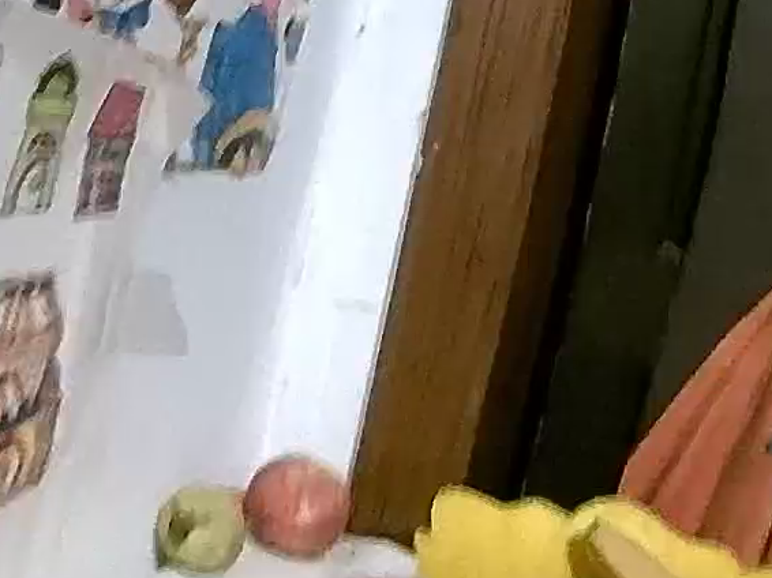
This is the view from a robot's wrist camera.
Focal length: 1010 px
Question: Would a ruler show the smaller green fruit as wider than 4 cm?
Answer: Yes.

